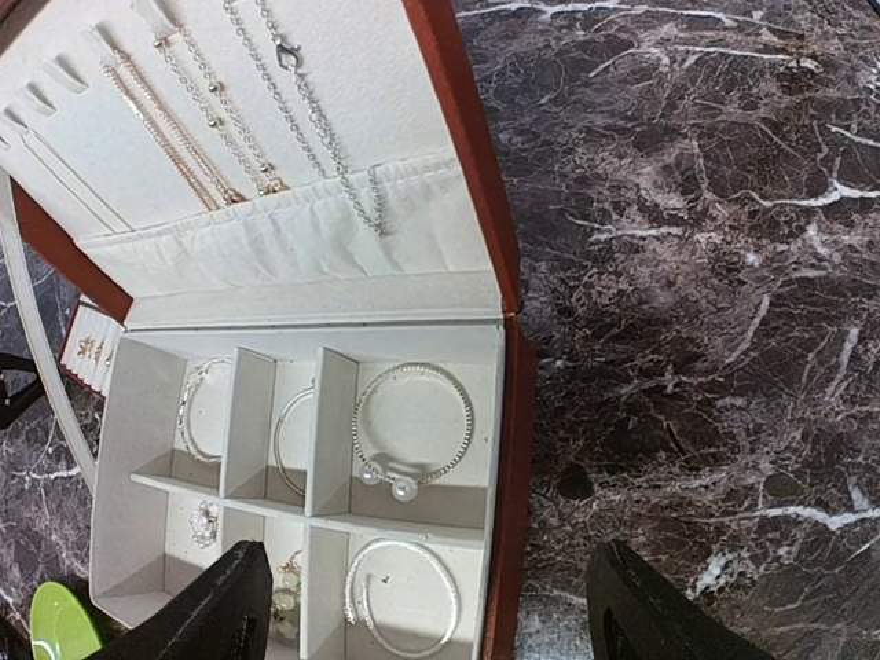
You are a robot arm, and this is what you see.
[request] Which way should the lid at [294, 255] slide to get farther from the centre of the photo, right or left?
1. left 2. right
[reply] 1.
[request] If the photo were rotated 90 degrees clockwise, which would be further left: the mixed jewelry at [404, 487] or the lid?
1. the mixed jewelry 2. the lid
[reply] 1.
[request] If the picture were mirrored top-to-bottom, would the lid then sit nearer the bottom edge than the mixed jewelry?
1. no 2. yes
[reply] 2.
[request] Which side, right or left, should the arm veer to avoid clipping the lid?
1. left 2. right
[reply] 2.
